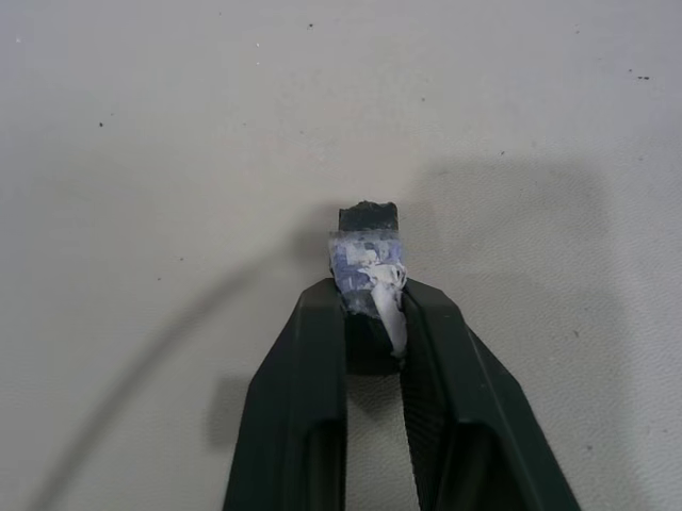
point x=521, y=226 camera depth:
4 inches
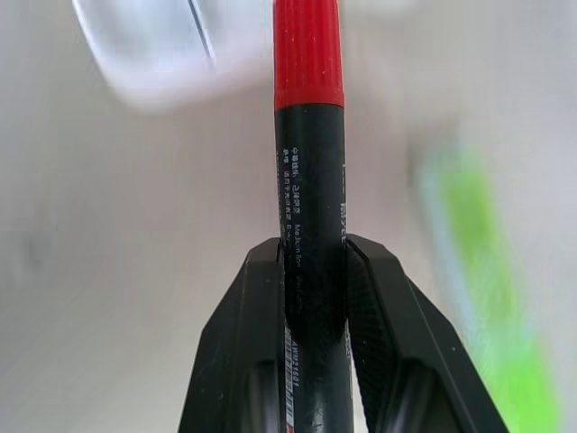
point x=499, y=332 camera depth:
6 inches
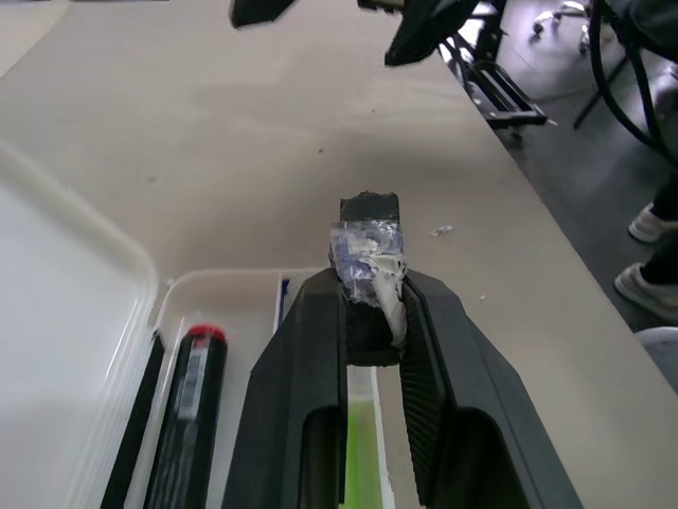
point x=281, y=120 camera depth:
13 inches
